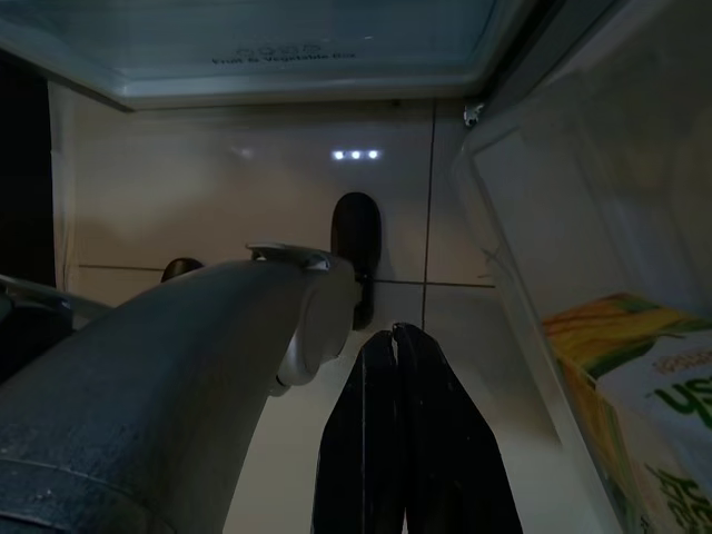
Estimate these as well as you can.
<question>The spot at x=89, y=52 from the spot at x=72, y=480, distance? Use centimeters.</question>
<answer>Approximately 56.7 centimeters.</answer>
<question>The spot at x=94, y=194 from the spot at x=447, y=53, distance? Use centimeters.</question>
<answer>Approximately 56.0 centimeters.</answer>
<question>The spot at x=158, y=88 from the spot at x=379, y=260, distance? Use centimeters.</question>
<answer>Approximately 37.6 centimeters.</answer>
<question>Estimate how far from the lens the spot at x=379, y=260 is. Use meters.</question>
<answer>Approximately 0.661 meters.</answer>
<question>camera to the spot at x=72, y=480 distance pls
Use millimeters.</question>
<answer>Approximately 107 millimeters.</answer>
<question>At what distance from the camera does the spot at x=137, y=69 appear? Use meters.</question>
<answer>Approximately 0.566 meters.</answer>
